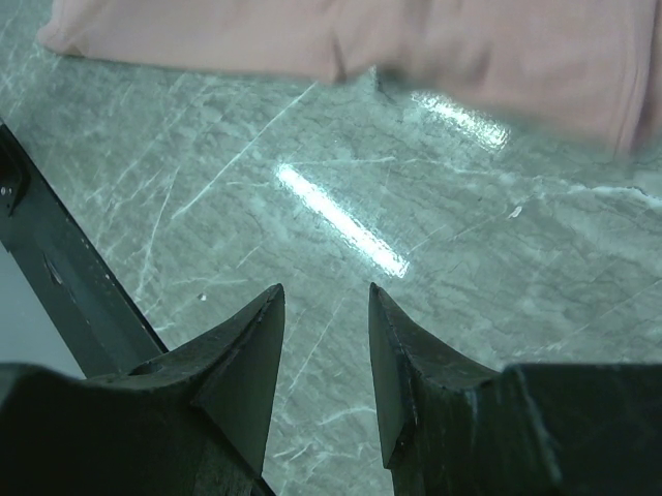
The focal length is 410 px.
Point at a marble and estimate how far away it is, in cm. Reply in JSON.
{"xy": [214, 186], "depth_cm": 35.0}
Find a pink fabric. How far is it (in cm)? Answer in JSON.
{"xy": [573, 66], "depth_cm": 20.8}
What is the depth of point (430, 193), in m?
0.25
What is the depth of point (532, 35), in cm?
21.7
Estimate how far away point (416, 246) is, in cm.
25.9
